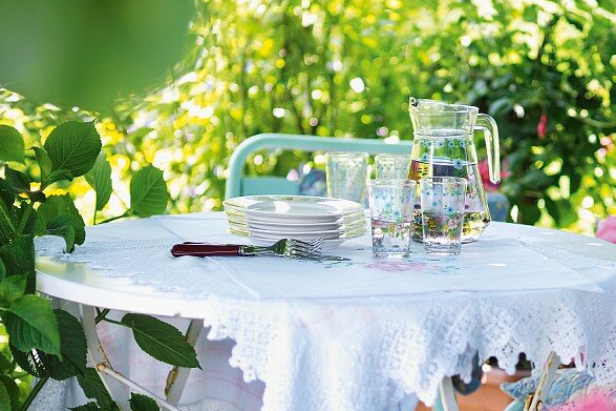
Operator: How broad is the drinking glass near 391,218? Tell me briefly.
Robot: The drinking glass near 391,218 is roughly 0.07 m across.
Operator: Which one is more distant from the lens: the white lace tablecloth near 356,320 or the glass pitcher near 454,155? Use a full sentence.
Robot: Of the white lace tablecloth near 356,320 and the glass pitcher near 454,155, the one with the larger depth is the glass pitcher.
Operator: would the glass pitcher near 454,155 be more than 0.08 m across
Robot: yep
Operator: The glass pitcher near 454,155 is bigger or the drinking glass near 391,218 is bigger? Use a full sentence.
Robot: The larger object between the glass pitcher near 454,155 and the drinking glass near 391,218 turns out to be the glass pitcher.
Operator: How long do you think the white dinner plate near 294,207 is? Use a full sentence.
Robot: The estimated length of the white dinner plate near 294,207 is 0.23 m.
